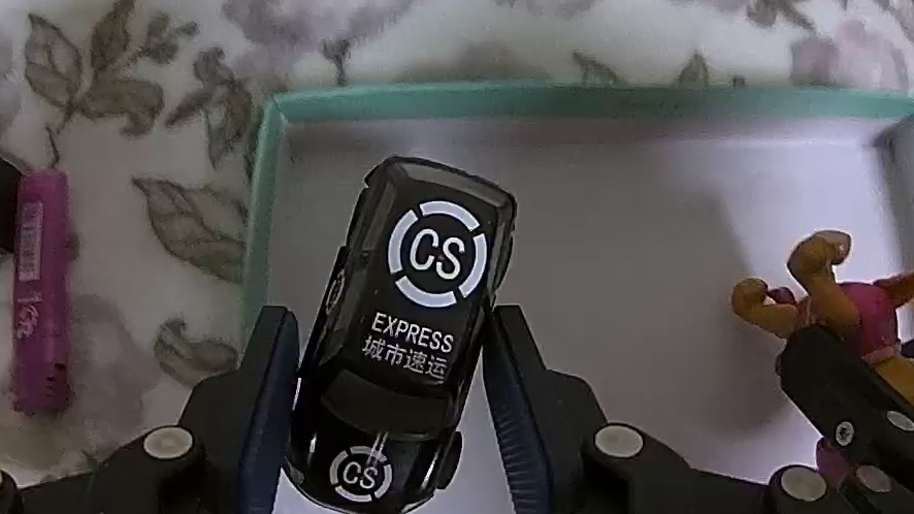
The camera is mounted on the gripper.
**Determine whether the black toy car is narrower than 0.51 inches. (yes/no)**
no

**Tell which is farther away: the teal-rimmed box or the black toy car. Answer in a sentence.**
For the teal-rimmed box versus the black toy car, the deeper object is the teal-rimmed box.

